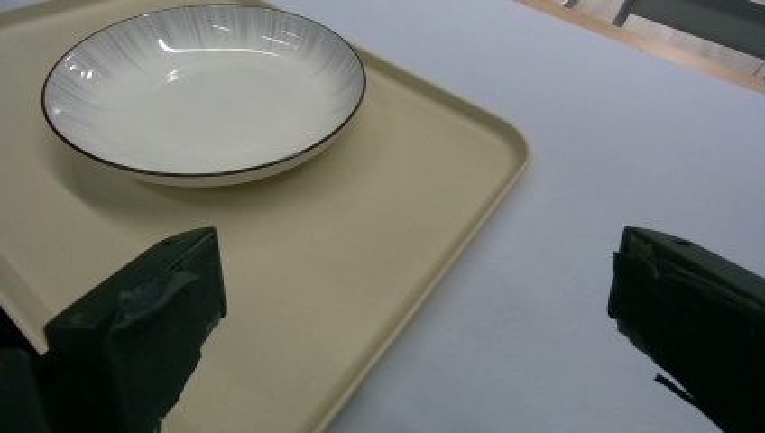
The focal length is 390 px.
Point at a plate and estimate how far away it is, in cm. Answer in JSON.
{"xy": [202, 85], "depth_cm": 27.3}
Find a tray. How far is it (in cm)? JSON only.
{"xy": [388, 226], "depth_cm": 21.9}
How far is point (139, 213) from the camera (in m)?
0.208
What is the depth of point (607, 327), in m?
0.195
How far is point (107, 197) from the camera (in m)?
0.212
